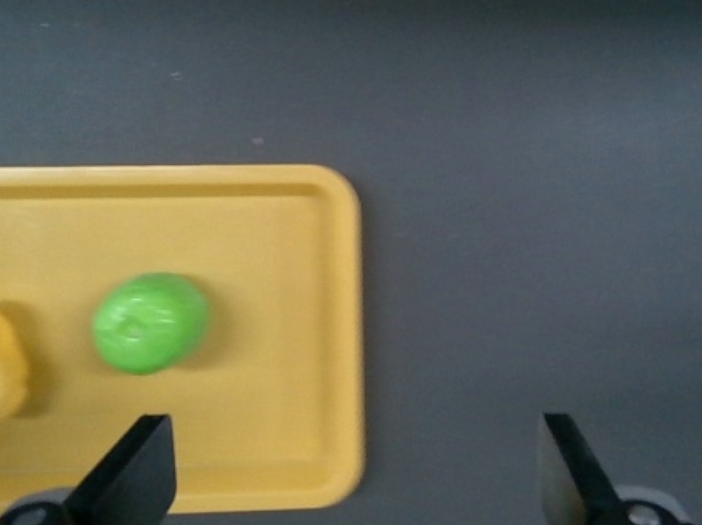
Question: If the apple were slid sideways to the nearer side edge of the photo, which edge would it reach, left or right?
1: right
2: left
Answer: 2: left

Question: Which vertical edge of the picture, left or right, is furthest from the apple?
1: right
2: left
Answer: 1: right

